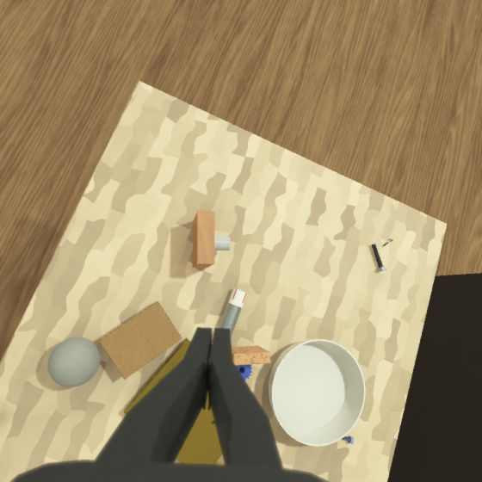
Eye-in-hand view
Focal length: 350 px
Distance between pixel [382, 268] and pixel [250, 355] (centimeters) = 26 centimetres
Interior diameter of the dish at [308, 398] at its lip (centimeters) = 13 centimetres
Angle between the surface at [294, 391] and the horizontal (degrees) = 0 deg
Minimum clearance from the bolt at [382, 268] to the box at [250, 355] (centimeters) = 22 centimetres
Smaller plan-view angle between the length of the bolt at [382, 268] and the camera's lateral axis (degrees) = 73 deg
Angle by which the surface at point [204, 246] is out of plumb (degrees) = 90 deg
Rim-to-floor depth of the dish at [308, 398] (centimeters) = 3 centimetres
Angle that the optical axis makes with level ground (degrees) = 74 deg
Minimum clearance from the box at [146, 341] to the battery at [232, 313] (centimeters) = 5 centimetres
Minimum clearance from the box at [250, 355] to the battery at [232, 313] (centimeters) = 1 centimetre
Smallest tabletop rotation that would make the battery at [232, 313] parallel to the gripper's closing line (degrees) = 71 deg
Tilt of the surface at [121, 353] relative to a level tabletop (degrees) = 0 deg
